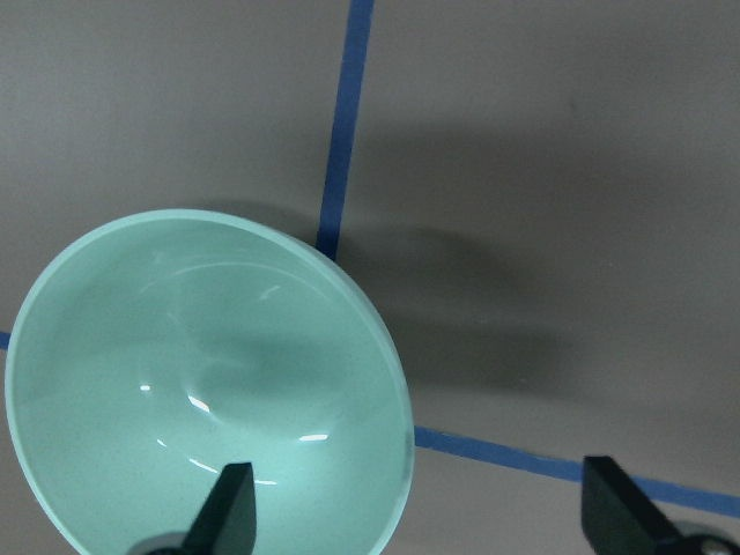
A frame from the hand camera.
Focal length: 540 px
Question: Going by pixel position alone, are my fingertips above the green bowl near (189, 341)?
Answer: No

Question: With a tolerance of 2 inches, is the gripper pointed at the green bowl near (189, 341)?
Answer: No

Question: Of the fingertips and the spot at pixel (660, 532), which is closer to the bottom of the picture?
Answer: The spot at pixel (660, 532)

